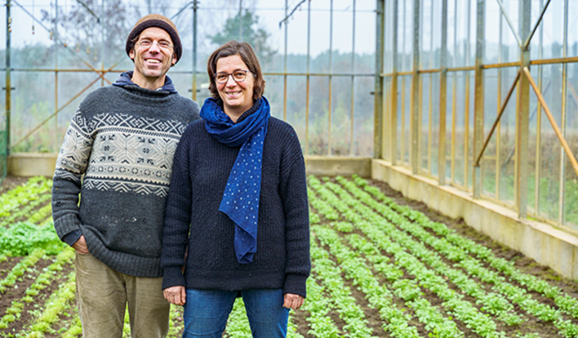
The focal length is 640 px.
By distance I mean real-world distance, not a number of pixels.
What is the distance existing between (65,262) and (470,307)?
406 centimetres

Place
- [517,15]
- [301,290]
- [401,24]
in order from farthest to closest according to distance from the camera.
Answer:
[401,24] → [517,15] → [301,290]

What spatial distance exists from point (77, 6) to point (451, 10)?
7.85 meters

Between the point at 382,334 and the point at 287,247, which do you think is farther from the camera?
the point at 382,334

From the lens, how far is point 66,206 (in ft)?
8.63

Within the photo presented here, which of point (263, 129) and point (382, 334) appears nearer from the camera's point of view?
point (263, 129)

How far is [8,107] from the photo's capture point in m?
13.0

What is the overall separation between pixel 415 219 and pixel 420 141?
2.60m

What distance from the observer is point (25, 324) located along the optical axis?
4742 mm

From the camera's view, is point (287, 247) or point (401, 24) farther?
point (401, 24)

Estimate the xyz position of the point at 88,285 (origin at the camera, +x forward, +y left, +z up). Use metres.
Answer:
(2.65, 0.84, -0.49)

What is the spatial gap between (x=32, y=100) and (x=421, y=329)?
10823 millimetres

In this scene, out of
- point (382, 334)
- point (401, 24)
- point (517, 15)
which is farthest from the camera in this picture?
point (401, 24)

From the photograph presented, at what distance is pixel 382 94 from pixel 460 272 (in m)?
8.00

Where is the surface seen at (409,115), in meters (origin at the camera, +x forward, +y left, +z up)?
(11.85, -2.25, 1.00)

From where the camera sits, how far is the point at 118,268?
2.63m

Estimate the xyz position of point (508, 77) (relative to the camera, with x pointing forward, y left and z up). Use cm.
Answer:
(790, -272, 113)

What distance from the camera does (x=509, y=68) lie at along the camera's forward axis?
7891 mm

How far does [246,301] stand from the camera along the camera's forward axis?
2570mm

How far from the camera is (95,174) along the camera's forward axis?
2.66 m

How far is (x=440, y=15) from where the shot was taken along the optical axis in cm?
1031

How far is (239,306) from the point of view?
521cm

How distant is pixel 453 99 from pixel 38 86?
28.0 feet
